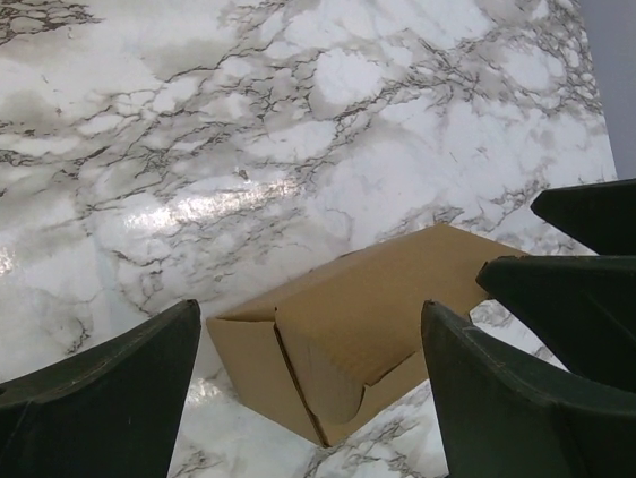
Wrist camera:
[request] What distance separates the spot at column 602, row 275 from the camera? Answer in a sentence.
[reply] It's about 139 mm away.
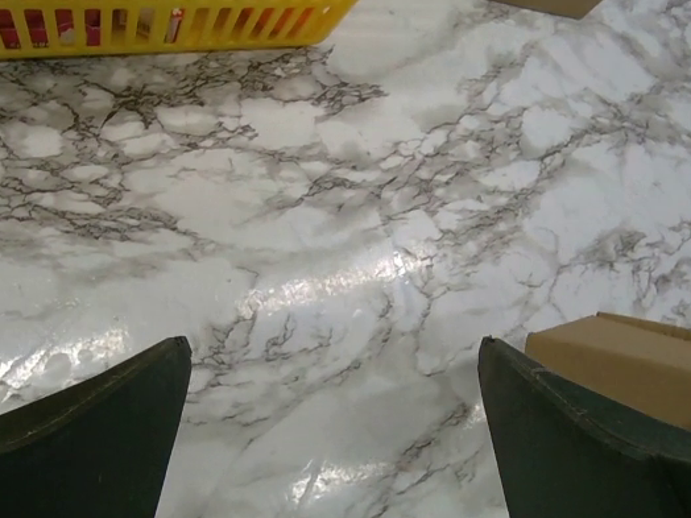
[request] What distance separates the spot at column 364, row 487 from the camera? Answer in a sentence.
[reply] It's about 346 mm away.
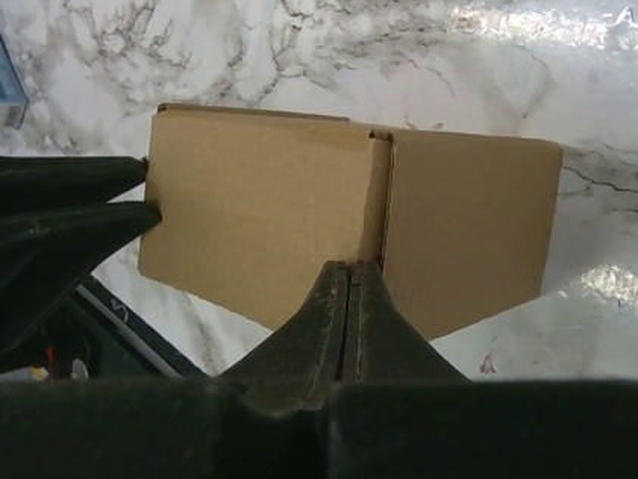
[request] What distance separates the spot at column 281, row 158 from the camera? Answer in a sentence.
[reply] It's about 167 mm away.
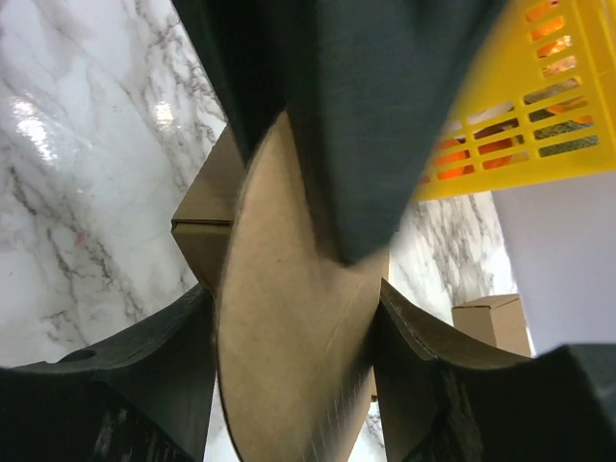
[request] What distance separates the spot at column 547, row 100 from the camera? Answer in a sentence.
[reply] It's about 299 mm away.
